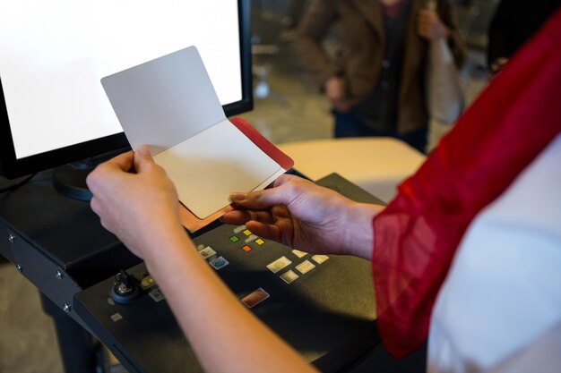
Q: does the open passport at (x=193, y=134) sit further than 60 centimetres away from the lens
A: Yes
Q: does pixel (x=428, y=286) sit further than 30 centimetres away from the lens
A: Yes
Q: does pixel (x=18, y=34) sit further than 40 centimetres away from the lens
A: Yes
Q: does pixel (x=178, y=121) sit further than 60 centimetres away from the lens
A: Yes
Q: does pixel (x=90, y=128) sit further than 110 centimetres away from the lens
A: No
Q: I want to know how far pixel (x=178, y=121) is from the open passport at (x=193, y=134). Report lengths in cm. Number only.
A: 1.9
